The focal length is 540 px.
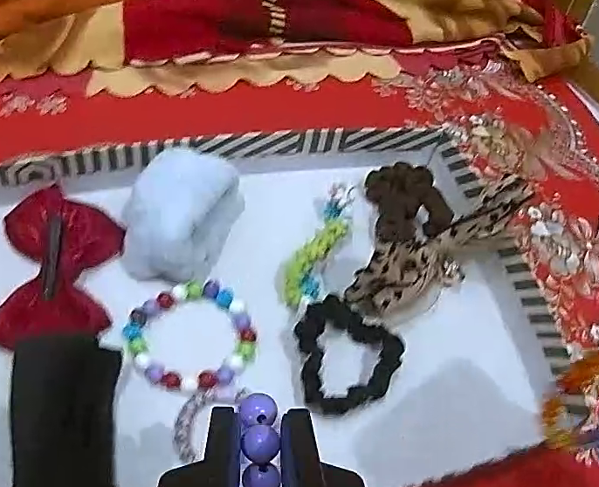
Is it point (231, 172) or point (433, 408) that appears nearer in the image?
point (433, 408)

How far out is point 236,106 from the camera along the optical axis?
1.364 feet

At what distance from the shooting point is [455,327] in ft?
1.050

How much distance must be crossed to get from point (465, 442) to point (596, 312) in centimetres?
16.1

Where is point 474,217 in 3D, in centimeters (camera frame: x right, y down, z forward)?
(10.7, -1.7, 31.7)

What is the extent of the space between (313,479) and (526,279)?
0.264m

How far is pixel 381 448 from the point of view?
0.266 metres

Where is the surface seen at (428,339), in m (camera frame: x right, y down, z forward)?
(0.077, 0.056, 0.312)

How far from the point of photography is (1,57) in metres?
0.402

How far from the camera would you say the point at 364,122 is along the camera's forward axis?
1.410 feet

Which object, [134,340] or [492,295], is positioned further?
[492,295]

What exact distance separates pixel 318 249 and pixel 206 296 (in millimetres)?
70

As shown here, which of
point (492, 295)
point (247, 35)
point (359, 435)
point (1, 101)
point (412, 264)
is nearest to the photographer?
point (359, 435)

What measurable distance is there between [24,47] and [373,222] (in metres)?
0.332

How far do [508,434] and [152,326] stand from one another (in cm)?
21.3

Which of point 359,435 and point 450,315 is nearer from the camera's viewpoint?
point 359,435

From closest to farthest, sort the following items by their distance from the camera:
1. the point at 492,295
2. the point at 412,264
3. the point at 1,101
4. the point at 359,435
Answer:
the point at 359,435
the point at 412,264
the point at 492,295
the point at 1,101

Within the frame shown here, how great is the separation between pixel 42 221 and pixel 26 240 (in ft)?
0.050

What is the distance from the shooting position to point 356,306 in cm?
31.1

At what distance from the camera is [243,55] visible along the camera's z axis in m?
0.456

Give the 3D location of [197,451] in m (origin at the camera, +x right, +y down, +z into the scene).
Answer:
(-0.049, 0.101, 0.246)

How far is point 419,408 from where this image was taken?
11.11 inches

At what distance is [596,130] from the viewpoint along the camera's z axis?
50.3cm
